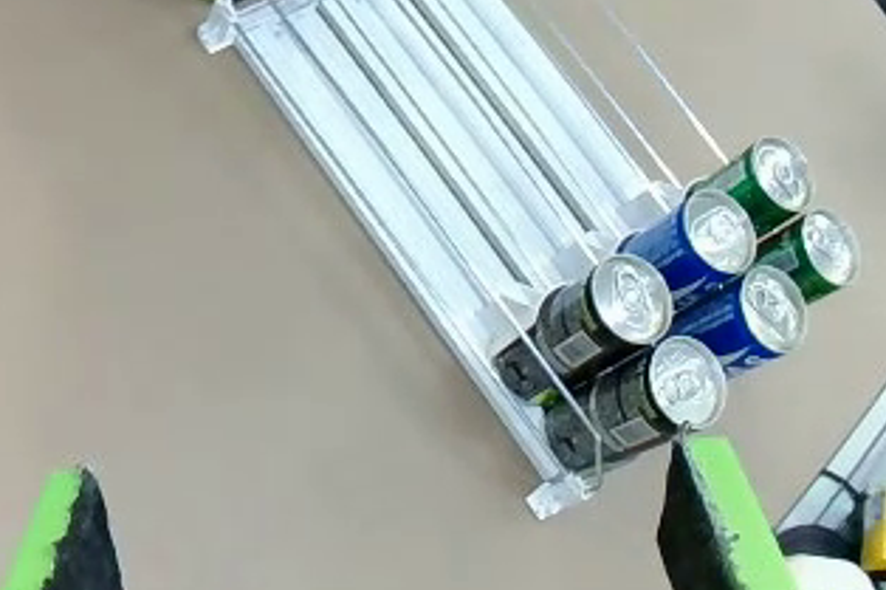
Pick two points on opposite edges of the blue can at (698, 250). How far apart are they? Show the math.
Actual span ≈ 4.8 cm
Endpoints: (673, 215), (722, 284)
Span in pixels = √((722 − 673)² + (284 − 215)²) = 85 px
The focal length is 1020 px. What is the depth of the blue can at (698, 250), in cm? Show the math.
Depth = focal length × actual span / span in pixels = 1020 × 4.8 / 85 = 57.6 cm
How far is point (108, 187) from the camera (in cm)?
59.6
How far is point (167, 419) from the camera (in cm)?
55.2
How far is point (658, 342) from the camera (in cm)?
56.7
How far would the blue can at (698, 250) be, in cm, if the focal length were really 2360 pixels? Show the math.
Depth = focal length × actual span / span in pixels = 2360 × 4.8 / 85 = 133.3 cm
